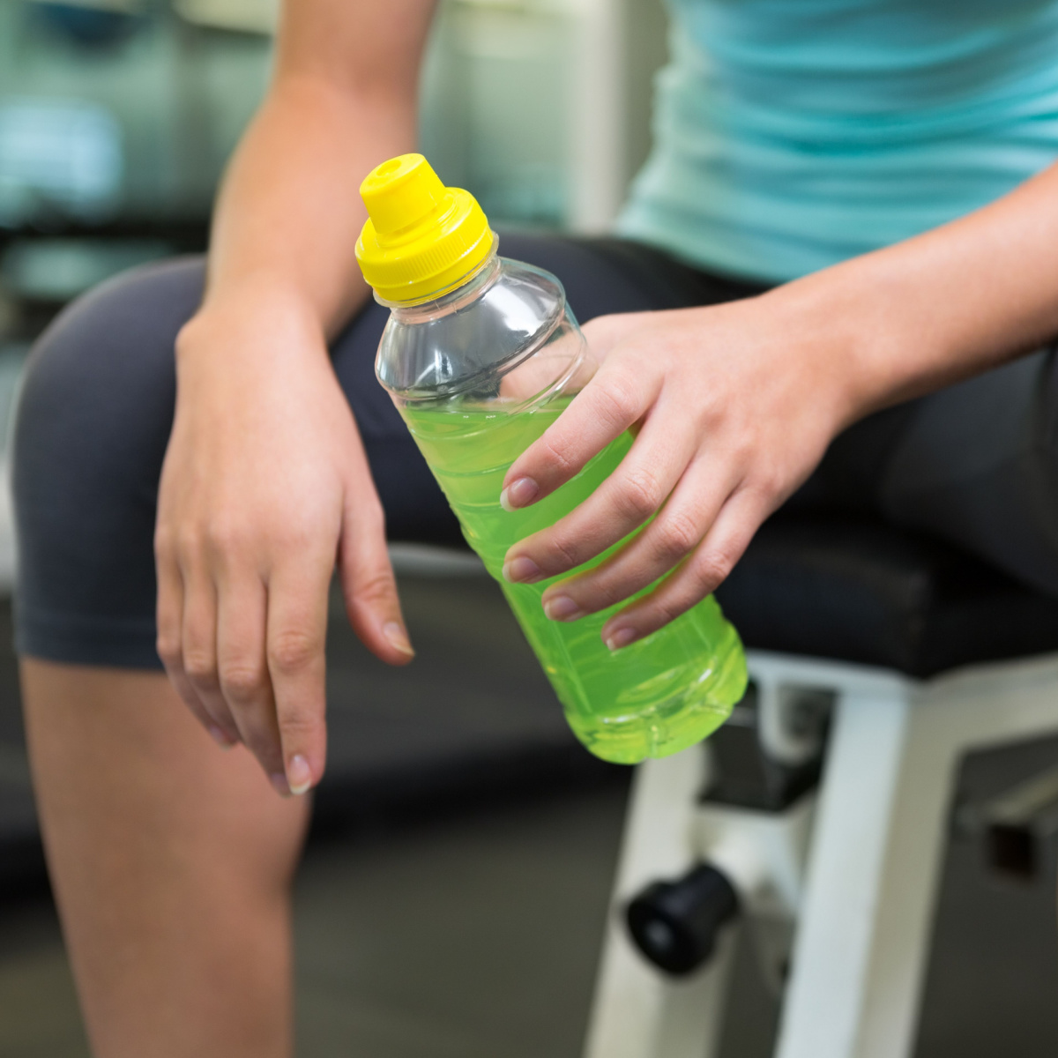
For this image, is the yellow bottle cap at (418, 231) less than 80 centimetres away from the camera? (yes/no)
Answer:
Yes.
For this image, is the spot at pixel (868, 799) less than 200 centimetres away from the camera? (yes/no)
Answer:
Yes.
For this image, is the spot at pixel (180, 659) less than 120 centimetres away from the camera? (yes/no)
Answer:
Yes.
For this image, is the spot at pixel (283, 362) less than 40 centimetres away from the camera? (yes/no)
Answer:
No.
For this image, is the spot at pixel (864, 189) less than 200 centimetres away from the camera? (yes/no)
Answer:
Yes.
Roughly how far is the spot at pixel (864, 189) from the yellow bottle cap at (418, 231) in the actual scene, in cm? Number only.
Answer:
35.1
